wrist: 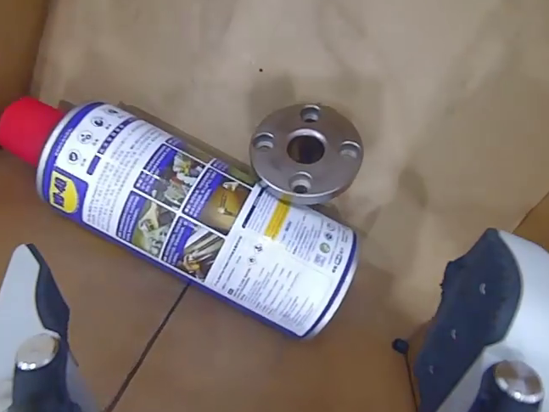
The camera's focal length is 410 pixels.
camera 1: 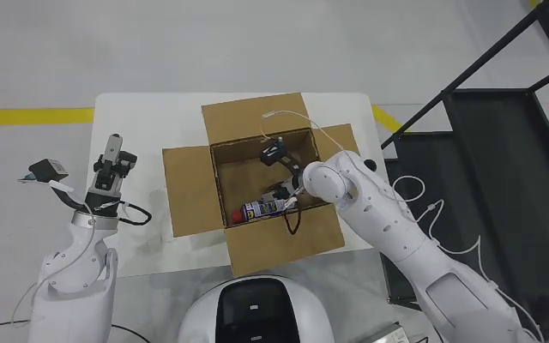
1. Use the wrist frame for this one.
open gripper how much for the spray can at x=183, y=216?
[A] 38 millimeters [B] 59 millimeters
B
